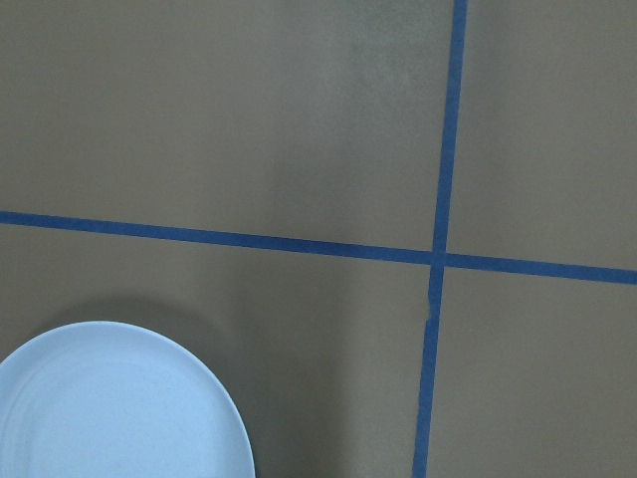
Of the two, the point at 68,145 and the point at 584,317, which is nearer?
the point at 584,317

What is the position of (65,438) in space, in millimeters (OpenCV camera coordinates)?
(-201, 159, 362)

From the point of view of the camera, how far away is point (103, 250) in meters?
0.369

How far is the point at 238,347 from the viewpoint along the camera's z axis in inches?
13.96

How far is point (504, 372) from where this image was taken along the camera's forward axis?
1.092ft

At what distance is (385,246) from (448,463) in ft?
0.538

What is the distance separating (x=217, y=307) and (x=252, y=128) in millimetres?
142

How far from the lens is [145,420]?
1.167 feet

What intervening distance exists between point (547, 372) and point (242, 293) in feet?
0.759

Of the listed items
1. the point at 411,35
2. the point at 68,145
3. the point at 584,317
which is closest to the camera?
the point at 584,317

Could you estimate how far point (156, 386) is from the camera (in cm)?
35.5

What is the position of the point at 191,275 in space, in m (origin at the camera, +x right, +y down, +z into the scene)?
(-0.100, 0.030, 0.361)

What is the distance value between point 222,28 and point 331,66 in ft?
0.309

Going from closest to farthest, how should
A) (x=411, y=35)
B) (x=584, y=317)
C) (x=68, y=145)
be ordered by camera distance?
(x=584, y=317)
(x=411, y=35)
(x=68, y=145)

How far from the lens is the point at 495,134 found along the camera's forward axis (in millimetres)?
341

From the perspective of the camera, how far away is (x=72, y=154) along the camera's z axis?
376mm

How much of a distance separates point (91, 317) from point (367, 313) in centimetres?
22.1

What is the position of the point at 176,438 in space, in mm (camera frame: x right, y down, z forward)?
(-110, 154, 352)

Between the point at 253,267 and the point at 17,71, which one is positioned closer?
the point at 253,267

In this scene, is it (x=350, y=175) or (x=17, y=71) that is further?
(x=17, y=71)

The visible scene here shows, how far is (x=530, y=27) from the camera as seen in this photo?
0.342 metres

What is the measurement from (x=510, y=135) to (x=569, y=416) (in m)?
0.207

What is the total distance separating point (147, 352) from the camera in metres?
0.350
